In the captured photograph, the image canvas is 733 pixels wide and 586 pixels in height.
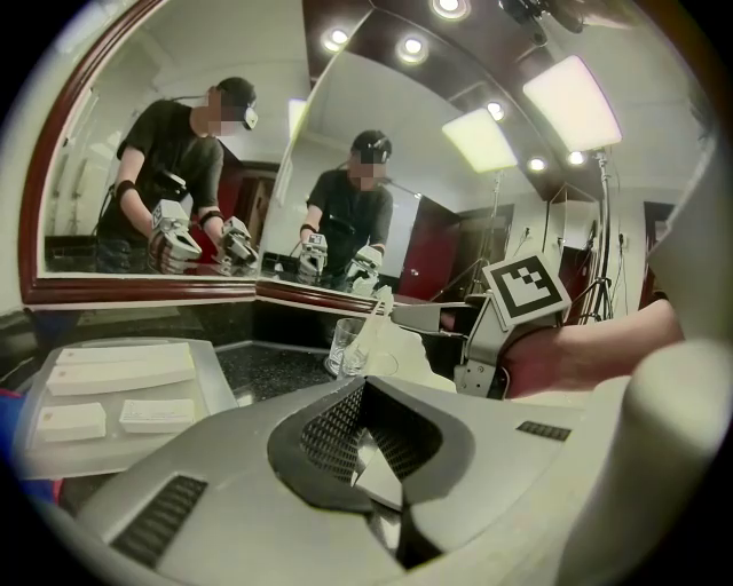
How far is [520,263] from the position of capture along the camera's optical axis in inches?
5.20

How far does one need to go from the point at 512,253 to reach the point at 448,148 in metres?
1.110

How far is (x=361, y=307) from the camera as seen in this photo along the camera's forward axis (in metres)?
0.369

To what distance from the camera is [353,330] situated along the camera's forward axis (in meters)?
0.342

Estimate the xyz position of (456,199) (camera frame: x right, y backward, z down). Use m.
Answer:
(1.207, -1.891, -1.149)

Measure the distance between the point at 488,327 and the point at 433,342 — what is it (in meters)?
0.083

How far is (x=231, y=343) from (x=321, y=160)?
1.846 m

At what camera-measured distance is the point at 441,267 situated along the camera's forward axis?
1.971 m

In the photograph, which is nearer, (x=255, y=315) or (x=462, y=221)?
(x=255, y=315)

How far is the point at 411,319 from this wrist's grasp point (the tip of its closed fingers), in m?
0.115

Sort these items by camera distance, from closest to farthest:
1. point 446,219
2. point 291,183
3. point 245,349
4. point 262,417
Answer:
point 262,417, point 245,349, point 291,183, point 446,219

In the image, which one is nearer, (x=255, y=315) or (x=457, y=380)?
(x=457, y=380)

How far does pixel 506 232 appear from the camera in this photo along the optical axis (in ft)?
4.474

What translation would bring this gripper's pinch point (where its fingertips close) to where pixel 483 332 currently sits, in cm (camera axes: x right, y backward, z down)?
(10.5, -2.8, -1.4)

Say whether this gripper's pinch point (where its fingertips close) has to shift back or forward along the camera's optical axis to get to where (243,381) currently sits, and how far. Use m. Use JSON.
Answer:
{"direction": "forward", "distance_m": 0.104}

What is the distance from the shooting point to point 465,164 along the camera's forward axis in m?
1.264

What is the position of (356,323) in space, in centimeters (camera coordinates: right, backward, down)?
(-1.0, -35.5, 7.0)

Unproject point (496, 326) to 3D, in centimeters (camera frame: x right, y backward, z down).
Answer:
(12.2, -13.1, 3.4)

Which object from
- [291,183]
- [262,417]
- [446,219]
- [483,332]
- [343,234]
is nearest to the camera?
[262,417]

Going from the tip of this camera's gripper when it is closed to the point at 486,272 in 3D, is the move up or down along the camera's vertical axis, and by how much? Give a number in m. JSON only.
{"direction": "up", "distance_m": 0.070}

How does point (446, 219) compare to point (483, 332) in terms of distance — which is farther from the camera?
point (446, 219)

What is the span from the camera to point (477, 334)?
0.463ft

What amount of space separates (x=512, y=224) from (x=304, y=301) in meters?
1.966

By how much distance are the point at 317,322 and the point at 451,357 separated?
0.842ft

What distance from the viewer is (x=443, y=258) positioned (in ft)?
6.422

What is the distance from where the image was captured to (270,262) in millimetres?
1552

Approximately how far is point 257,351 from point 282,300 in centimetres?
11.4
